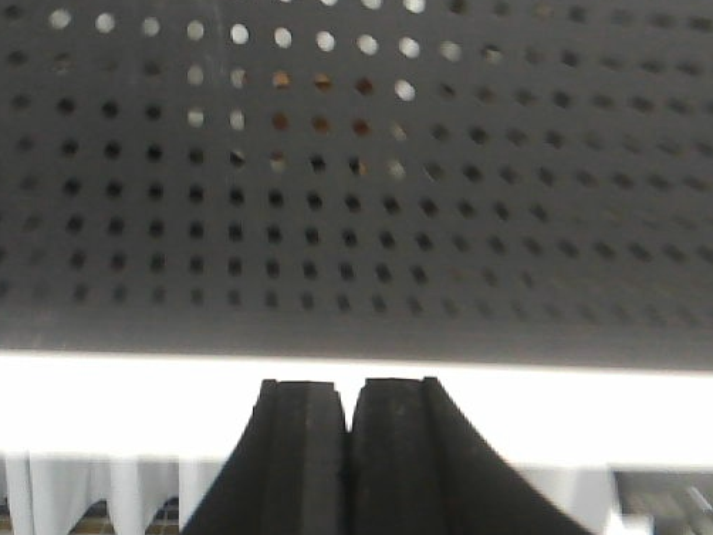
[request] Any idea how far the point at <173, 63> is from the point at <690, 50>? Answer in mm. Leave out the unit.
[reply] 211
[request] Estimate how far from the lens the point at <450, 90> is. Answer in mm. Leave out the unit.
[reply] 290
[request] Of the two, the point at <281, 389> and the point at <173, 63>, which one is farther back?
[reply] point at <173, 63>
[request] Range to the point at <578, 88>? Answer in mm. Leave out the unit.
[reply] 295
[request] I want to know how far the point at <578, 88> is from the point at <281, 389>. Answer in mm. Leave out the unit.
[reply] 234
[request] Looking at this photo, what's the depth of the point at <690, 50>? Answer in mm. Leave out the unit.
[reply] 291
